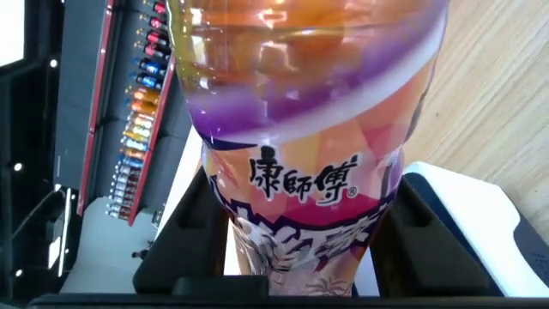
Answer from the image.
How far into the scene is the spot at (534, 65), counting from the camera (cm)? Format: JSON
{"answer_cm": 17.6}
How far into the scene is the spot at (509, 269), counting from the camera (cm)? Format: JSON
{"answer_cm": 12.0}
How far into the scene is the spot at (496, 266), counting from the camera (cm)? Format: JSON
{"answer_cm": 11.9}
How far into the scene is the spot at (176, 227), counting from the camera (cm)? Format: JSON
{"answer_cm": 8.1}
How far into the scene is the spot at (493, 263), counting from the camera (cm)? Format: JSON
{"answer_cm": 12.0}
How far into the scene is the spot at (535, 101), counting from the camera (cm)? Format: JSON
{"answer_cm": 17.0}
